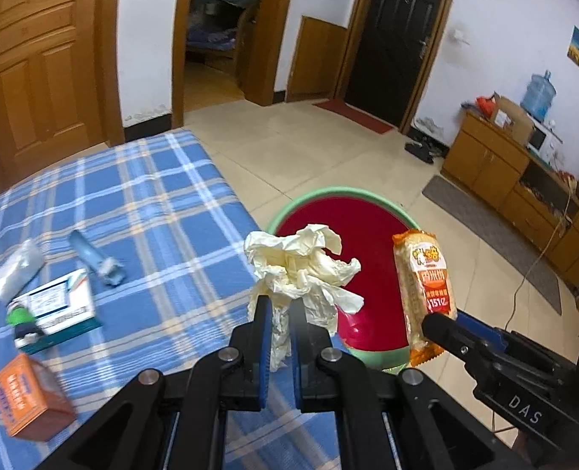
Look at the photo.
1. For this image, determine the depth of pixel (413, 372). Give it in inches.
Approx. 2.5 in.
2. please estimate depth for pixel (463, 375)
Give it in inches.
Approx. 28.0 in.
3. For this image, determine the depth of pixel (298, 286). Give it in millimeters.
Approx. 119 mm.
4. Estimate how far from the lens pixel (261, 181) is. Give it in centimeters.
Approx. 129.1 cm.
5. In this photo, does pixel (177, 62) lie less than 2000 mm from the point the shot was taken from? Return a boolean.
True
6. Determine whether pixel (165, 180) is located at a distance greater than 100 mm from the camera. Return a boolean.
True
